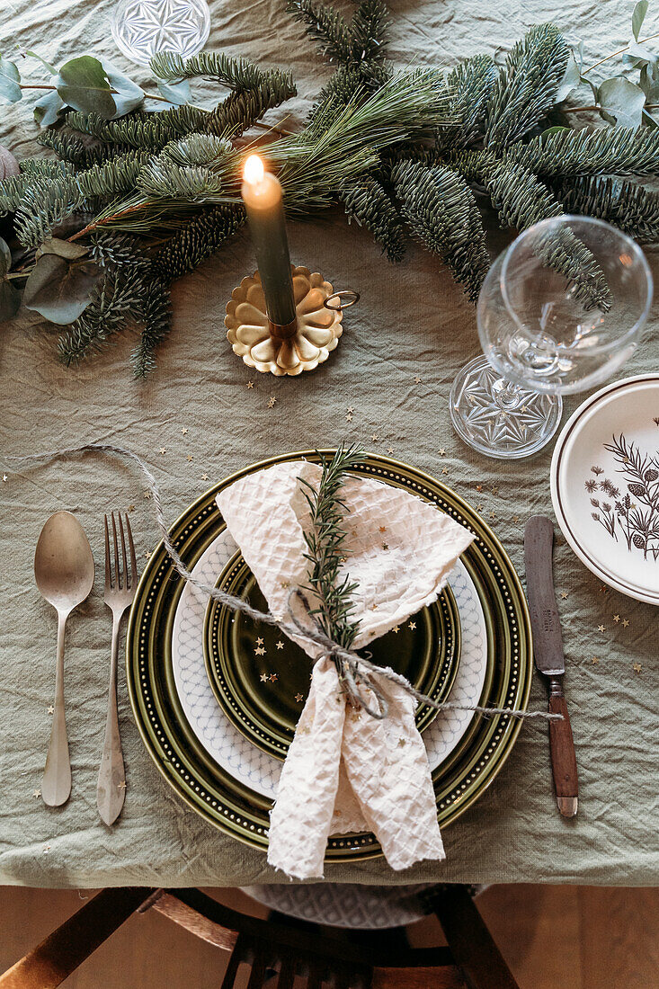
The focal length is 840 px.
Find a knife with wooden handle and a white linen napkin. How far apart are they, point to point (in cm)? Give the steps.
Knife with wooden handle: at (551, 654), depth ~ 57.6 cm
White linen napkin: at (330, 731), depth ~ 49.8 cm
Gap across the image ~ 15.5 cm
Depth gap = 57.6 - 49.8 = 7.8 cm
Distance = sqrt(gap across the image**2 + depth gap**2) = sqrt(15.5**2 + 7.8**2) = 17.4 cm
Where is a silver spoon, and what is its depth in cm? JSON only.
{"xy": [65, 596], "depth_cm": 59.5}
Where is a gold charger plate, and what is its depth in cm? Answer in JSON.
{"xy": [245, 800], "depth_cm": 54.2}
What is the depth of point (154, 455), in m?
0.63
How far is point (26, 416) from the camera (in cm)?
64.7
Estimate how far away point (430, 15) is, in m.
0.69
